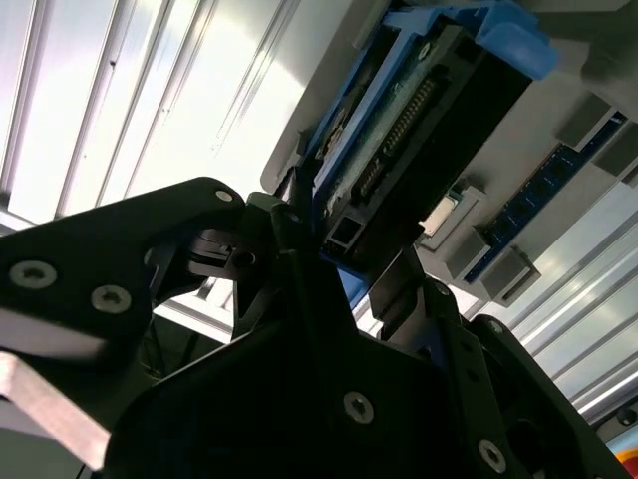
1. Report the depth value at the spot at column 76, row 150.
10.5 inches
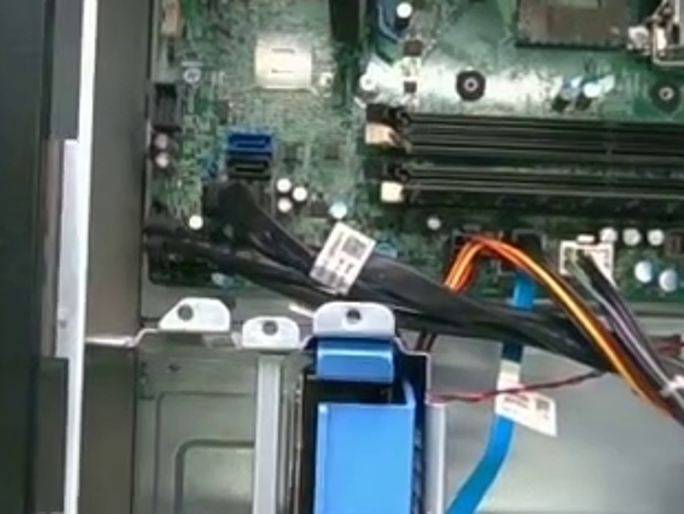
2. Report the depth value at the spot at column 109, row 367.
11.7 inches
